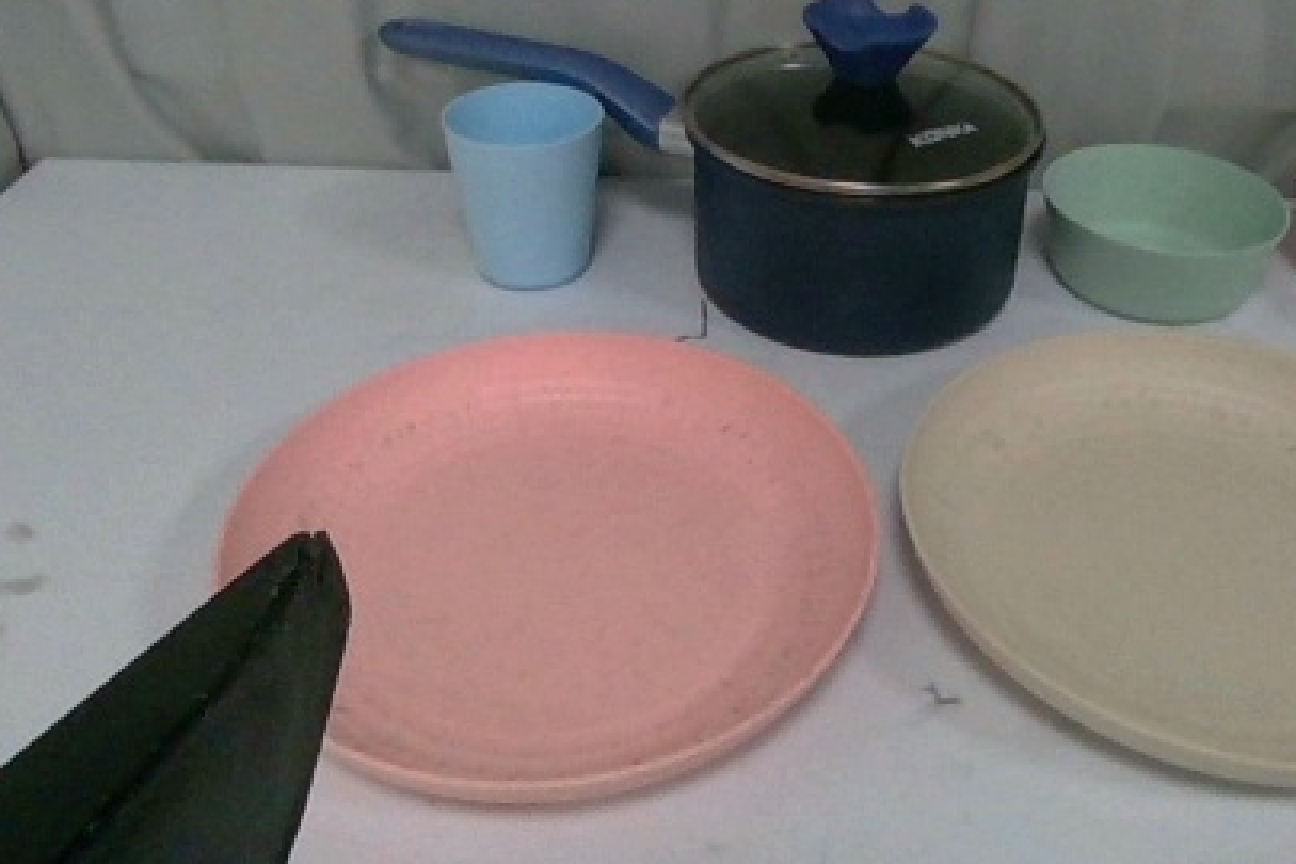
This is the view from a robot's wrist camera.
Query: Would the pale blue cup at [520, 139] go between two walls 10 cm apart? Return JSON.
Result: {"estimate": true}
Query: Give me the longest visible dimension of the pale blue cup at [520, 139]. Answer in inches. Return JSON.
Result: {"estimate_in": 4.0}
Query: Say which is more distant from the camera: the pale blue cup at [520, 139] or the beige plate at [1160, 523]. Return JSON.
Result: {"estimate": "pale blue cup"}
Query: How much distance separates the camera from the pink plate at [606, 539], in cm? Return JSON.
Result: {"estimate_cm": 46.9}
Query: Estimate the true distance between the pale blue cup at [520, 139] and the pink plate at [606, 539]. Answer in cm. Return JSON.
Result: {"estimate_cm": 24.1}
